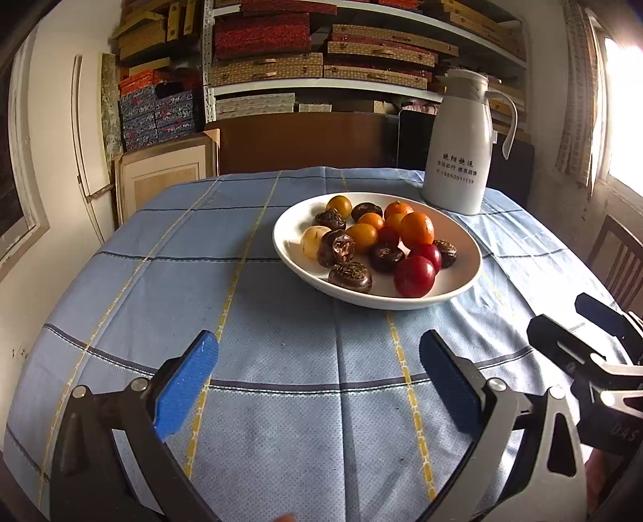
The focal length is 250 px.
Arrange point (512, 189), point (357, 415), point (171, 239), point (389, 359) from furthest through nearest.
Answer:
point (512, 189), point (171, 239), point (389, 359), point (357, 415)

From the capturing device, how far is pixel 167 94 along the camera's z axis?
954 mm

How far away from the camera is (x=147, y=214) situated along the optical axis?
41.5 cm

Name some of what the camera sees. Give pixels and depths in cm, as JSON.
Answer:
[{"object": "pale peeled fruit", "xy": [316, 241], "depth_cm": 26.5}, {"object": "table", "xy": [281, 382], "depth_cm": 17.2}, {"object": "white insulated jug", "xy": [458, 149], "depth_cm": 37.1}]

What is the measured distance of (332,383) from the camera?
17.1 centimetres

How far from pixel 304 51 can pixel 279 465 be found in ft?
4.30

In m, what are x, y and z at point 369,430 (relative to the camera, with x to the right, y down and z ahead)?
(0.035, 0.114, 0.139)

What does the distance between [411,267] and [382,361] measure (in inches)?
3.48

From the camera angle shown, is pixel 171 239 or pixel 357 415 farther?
pixel 171 239

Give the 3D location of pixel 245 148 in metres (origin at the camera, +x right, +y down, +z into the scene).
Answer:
(-0.351, -0.563, 1.070)

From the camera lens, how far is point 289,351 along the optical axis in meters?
0.20

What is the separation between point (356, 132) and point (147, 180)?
1.09m

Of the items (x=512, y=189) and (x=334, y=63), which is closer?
(x=334, y=63)

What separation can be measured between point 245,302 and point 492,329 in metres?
0.26

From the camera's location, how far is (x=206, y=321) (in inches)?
8.55

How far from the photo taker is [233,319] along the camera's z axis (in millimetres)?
221

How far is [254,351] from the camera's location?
0.635 ft

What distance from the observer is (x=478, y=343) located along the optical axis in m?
0.19
